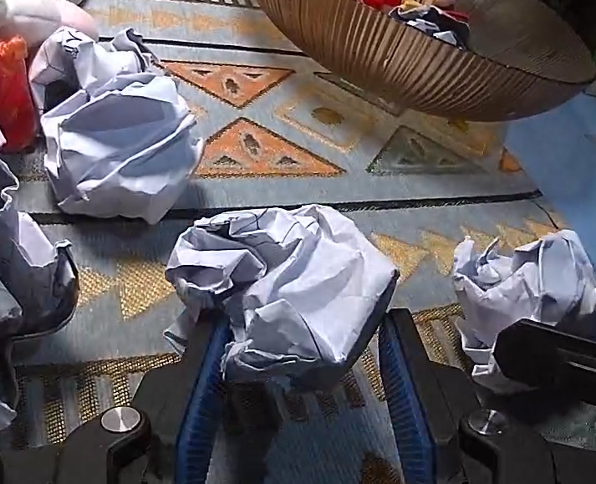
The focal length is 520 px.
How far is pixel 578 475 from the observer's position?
0.068 m

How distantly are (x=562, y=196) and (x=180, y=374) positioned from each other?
11.57 inches

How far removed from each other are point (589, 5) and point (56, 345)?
520 mm

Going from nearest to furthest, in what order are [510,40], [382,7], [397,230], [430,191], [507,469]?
[507,469] < [397,230] < [430,191] < [382,7] < [510,40]

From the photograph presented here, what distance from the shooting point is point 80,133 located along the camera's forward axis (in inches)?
6.06

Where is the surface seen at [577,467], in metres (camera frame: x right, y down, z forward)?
(0.045, 0.038, 0.070)

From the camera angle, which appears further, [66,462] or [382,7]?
[382,7]

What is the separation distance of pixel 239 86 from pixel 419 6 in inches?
5.72

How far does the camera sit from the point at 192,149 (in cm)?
17.7

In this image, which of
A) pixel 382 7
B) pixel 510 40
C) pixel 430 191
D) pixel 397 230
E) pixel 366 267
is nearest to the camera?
pixel 366 267

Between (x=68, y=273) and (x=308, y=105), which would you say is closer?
(x=68, y=273)

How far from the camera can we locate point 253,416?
0.152 m

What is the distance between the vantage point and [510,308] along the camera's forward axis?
0.155 metres

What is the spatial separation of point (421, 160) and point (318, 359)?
19.5cm

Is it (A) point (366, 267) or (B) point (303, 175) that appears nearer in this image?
(A) point (366, 267)

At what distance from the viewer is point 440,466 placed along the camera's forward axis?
7.4 cm

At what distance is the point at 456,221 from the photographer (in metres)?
0.249

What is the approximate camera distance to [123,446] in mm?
74

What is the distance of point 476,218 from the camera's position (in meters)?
0.256

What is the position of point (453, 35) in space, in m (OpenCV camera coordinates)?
(0.102, -0.133, 0.304)

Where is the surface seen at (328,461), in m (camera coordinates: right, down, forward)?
(0.009, 0.068, 0.149)

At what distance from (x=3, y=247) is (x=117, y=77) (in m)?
0.082

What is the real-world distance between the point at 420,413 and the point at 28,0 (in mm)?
193
